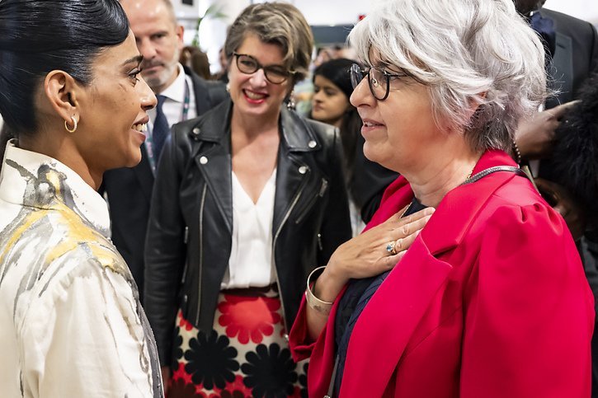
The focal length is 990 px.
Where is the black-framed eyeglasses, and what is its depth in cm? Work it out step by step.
Position in the image: (268, 70)
Edge pixels: (233, 54), (288, 77)
Span in the image = sqrt((288 - 233)^2 + (77 - 54)^2) = 60 px
Physical span: about 12.8 cm
Depth = focal length * physical span / span in the image = 990 * 12.8 / 60 = 211.2 cm
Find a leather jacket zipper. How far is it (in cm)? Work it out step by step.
Position in the image: (274, 246)
Edge pixels: (285, 334), (308, 167)
Span in the image = sqrt((308 - 285)^2 + (334 - 167)^2) = 169 px
Physical span: about 35.7 cm
Depth = focal length * physical span / span in the image = 990 * 35.7 / 169 = 209.1 cm
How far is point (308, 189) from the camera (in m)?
2.12
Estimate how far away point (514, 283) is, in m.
1.48
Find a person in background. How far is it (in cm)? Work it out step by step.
Position in the image: (350, 138)
Edge pixels: (326, 62), (369, 220)
Span in the image = sqrt((369 - 326)^2 + (220 - 62)^2) = 164 px
Physical span: about 48.1 cm
Depth = focal length * physical span / span in the image = 990 * 48.1 / 164 = 290.4 cm
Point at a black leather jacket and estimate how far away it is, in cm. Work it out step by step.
Position in the image: (209, 217)
Edge pixels: (144, 304), (337, 136)
Span in the image = sqrt((337 - 144)^2 + (304 - 136)^2) = 256 px
Physical span: about 55.0 cm
Depth = focal length * physical span / span in the image = 990 * 55.0 / 256 = 212.7 cm
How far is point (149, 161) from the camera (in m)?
2.33
